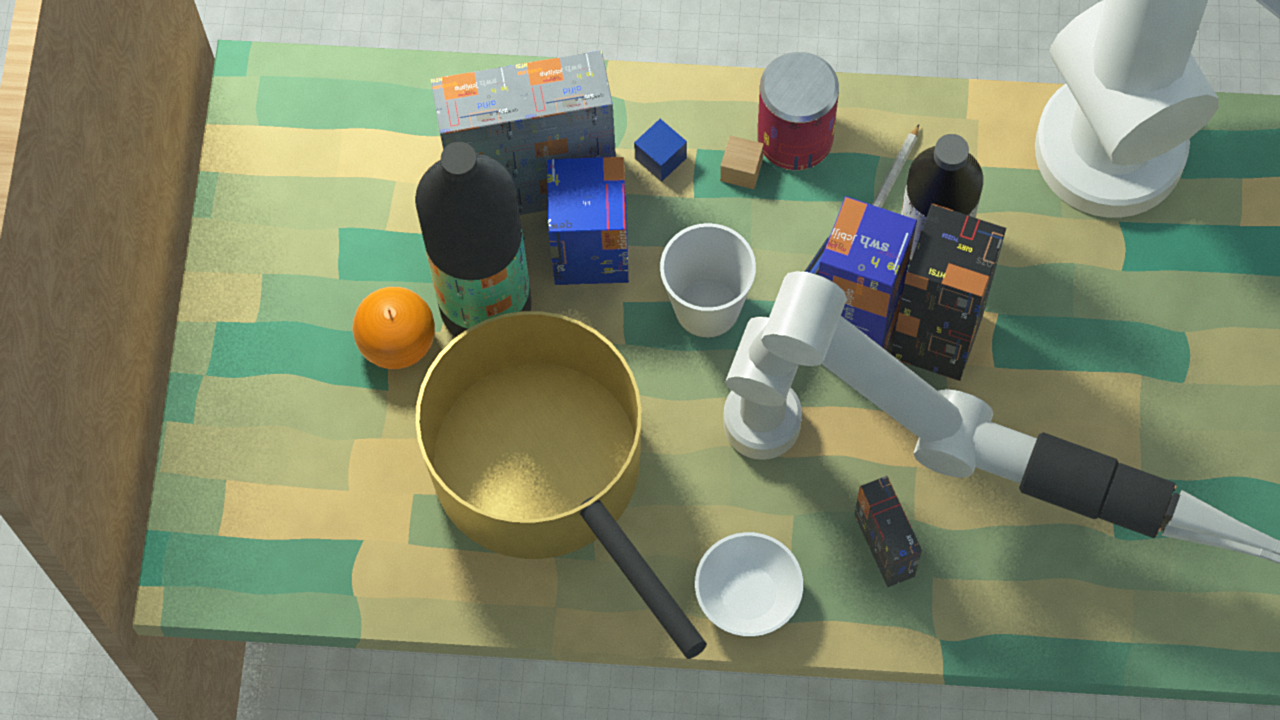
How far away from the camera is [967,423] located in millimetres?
2287

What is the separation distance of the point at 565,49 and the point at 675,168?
79.3 cm

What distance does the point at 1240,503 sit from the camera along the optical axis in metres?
2.396

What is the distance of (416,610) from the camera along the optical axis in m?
2.372

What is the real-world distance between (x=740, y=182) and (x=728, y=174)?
1.6cm

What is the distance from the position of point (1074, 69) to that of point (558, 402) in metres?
0.563

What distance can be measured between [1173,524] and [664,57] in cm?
124.1

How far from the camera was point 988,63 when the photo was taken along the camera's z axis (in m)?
3.269

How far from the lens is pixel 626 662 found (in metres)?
2.370

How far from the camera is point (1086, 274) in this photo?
8.147ft

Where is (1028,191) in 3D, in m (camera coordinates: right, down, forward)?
(0.373, -0.162, 2.517)

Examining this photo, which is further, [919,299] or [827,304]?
[919,299]

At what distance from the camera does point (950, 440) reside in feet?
7.481

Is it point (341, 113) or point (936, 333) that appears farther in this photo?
point (341, 113)

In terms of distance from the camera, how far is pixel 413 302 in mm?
2416

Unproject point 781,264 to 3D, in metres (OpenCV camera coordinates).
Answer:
(0.135, -0.091, 2.493)

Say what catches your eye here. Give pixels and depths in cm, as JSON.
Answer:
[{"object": "can", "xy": [797, 110], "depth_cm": 243.0}, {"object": "box", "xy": [588, 220], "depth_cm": 237.9}]
